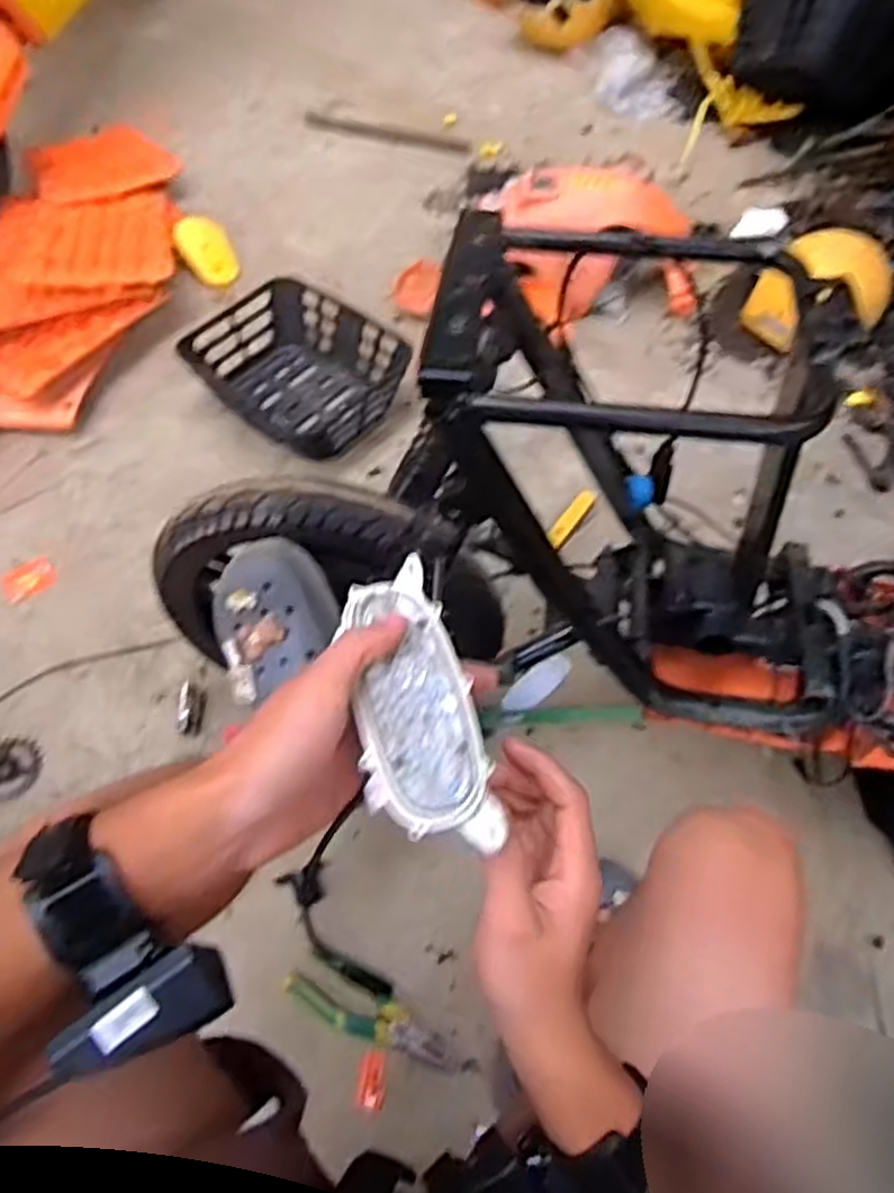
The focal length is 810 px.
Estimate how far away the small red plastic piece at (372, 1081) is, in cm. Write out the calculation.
Edges: (375, 1049), (369, 1112)
Real span: about 6.5 cm
Apparent span = sqrt((375 - 369)^2 + (1112 - 1049)^2) = 63 px
Distance from the camera = focal length * real span / apparent span = 810 * 6.5 / 63 = 83.6 cm
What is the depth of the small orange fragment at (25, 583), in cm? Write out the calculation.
Edges: (2, 591), (54, 567)
Real span: about 8.4 cm
Apparent span = sqrt((54 - 2)^2 + (591 - 567)^2) = 57 px
Distance from the camera = focal length * real span / apparent span = 810 * 8.4 / 57 = 119.4 cm
